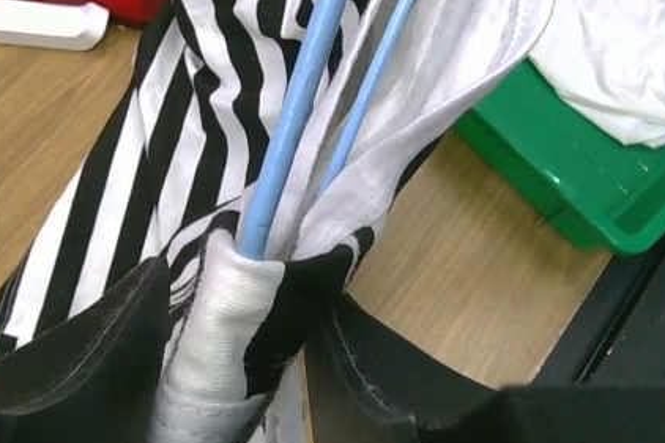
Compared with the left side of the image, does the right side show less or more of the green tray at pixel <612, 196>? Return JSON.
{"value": "more"}

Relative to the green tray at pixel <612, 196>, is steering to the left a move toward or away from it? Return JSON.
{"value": "away from"}

